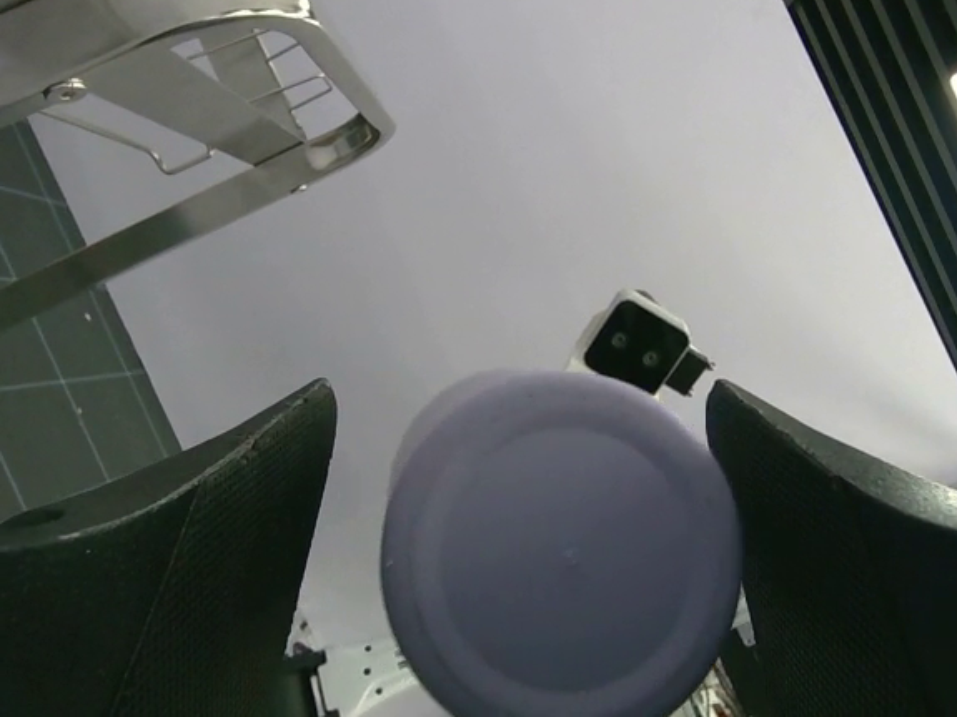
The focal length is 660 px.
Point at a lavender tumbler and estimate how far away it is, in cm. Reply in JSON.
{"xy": [560, 541], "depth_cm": 10.6}
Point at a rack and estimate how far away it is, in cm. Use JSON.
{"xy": [178, 34], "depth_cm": 16.0}
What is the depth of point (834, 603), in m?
0.088
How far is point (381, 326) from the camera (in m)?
0.832
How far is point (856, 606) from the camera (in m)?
0.083
